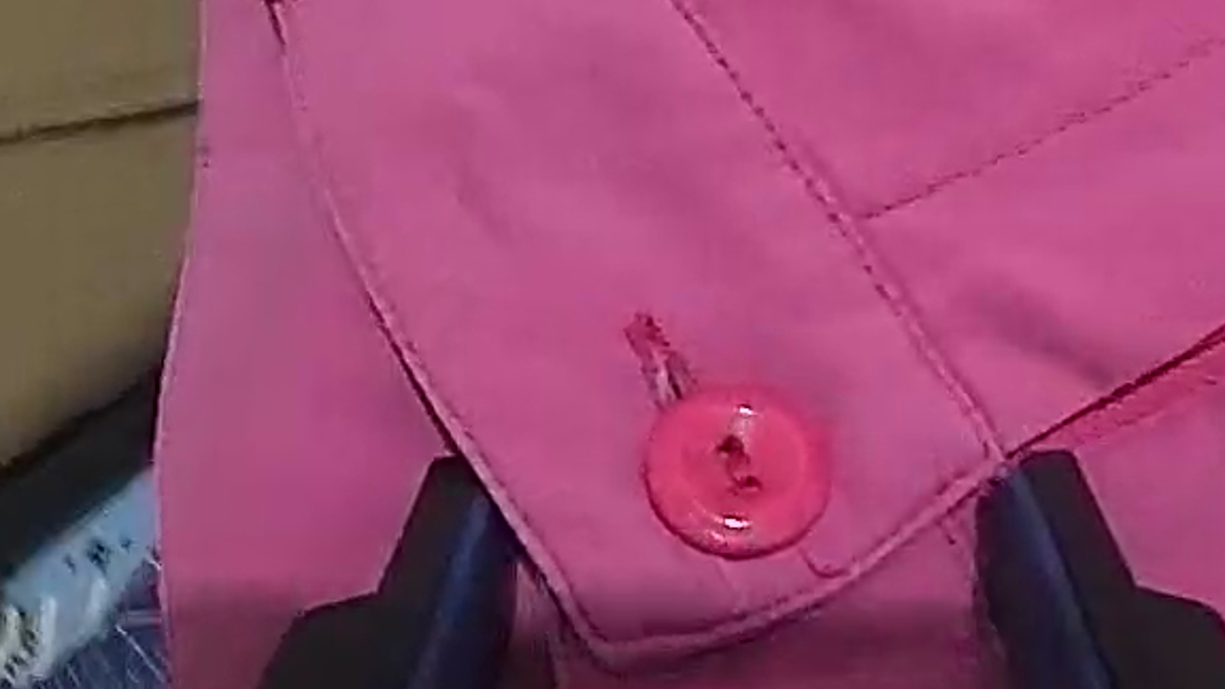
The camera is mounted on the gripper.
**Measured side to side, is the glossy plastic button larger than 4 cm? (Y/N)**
N.

